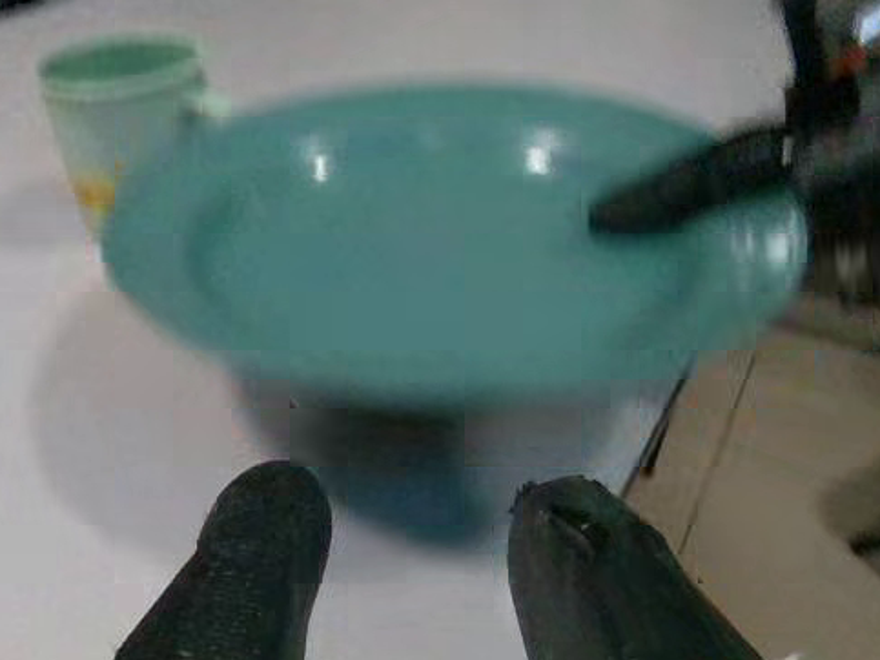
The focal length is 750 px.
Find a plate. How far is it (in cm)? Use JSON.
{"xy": [458, 239], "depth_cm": 29.2}
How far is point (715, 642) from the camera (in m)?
0.065
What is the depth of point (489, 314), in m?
0.264
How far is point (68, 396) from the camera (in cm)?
29.1
